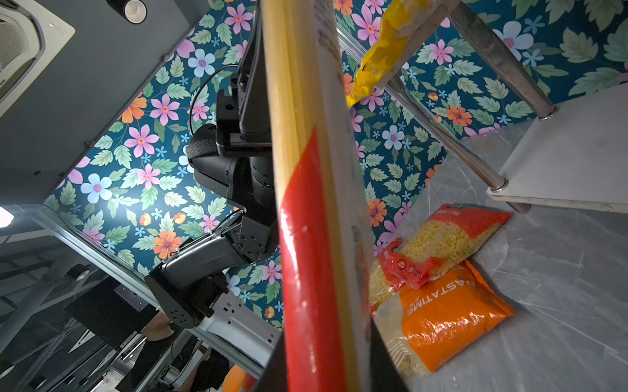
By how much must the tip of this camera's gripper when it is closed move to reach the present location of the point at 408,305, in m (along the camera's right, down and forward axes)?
(0.153, 0.157, 0.325)

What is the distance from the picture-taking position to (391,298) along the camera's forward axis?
498 millimetres

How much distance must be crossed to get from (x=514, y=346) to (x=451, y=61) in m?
0.609

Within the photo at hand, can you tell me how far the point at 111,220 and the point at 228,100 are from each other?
2.704 ft

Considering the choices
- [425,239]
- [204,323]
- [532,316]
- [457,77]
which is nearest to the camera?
[532,316]

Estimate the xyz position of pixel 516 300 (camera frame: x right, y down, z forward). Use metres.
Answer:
(0.277, 0.155, 0.324)

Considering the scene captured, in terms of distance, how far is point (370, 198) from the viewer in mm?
830

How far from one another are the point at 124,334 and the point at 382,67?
3.368ft

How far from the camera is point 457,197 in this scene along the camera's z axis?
0.590 meters

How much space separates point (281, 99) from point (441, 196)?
69.0cm

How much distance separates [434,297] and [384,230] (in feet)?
1.498

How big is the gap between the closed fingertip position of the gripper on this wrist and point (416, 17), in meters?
0.216

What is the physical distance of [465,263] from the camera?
0.423 meters

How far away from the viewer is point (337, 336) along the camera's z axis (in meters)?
0.048

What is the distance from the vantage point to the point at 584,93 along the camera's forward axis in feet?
1.464

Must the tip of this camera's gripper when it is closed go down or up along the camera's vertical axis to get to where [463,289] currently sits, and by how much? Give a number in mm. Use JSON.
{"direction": "down", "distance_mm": 103}

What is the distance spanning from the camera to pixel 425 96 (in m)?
0.768

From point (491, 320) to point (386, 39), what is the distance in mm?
363

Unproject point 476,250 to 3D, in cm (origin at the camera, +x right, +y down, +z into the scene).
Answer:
(28.3, 11.1, 42.4)

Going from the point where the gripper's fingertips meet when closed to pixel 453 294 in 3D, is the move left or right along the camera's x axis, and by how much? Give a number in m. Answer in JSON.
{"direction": "right", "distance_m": 0.206}

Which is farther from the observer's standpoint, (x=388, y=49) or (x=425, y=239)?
(x=425, y=239)

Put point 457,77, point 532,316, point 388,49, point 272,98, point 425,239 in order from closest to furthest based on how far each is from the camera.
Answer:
point 272,98 → point 388,49 → point 532,316 → point 425,239 → point 457,77

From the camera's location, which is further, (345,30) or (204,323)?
(345,30)

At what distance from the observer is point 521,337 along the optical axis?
29.3cm

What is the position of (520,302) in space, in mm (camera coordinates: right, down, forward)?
(279, 155, 320)

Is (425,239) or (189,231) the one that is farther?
(189,231)

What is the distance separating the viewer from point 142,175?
70.8 cm
